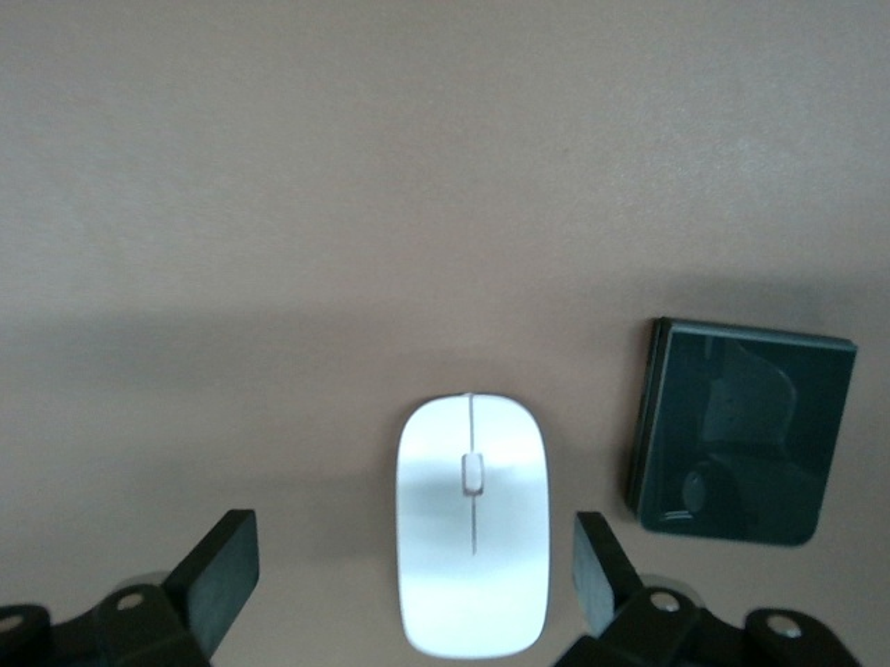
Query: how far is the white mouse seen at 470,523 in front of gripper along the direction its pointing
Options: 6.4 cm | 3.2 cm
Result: 3.2 cm
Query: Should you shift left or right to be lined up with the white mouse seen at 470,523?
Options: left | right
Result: right
